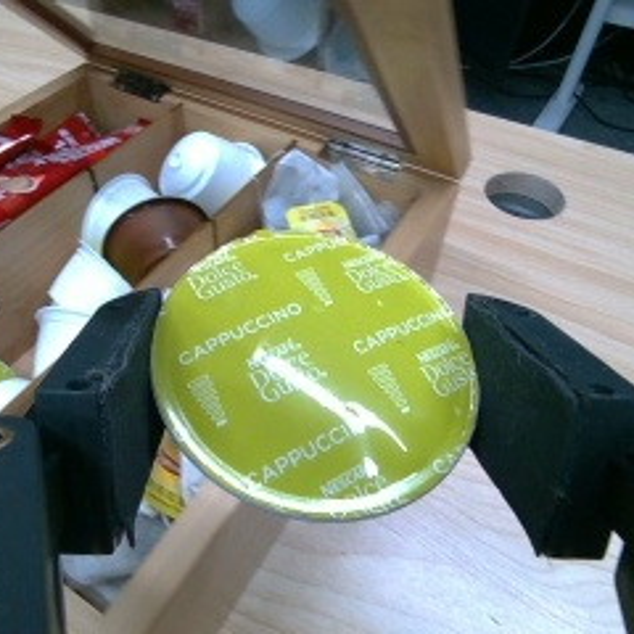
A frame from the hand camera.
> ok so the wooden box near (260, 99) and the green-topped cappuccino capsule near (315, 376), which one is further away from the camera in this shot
The wooden box.
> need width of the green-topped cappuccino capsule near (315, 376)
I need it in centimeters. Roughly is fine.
5cm.
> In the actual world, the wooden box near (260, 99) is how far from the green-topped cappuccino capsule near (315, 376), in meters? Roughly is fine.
0.22m.
